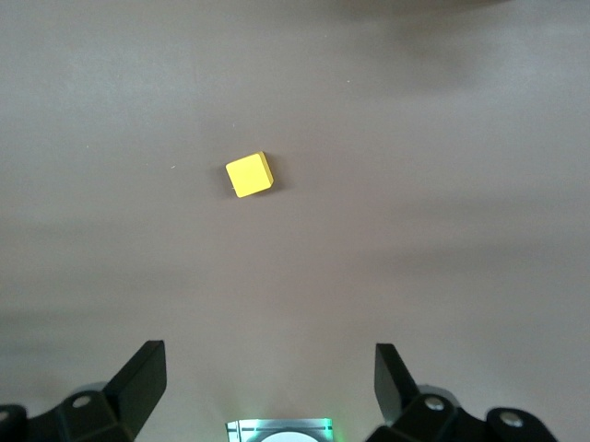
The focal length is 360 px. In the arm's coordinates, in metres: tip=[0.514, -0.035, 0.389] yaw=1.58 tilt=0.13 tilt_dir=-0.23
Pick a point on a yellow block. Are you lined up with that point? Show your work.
Yellow block: pixel (250, 174)
Going straight down, the gripper lands at: (295, 200)
Offset right in the picture ≈ -0.061 m
Offset up in the picture ≈ 0.045 m
Picture right, in the arm's axes = (cos(yaw), sin(yaw)) = (cos(1.58), sin(1.58)) = (-0.009, 1.000)
Picture up, in the arm's axes = (-sin(yaw), cos(yaw)) = (-1.000, -0.009)
Move = offset right × picture right + offset up × picture up = -0.061 × (-0.009, 1.000) + 0.045 × (-1.000, -0.009) = (-0.044, -0.061) m
New position = tip + move = (0.514, -0.035) + (-0.044, -0.061) = (0.470, -0.096) m
Length of the move = √((-0.044)² + (-0.061)²) = 0.075 m
Lined up (within 0.02 m)? 0.075 ≥ 0.02, so no
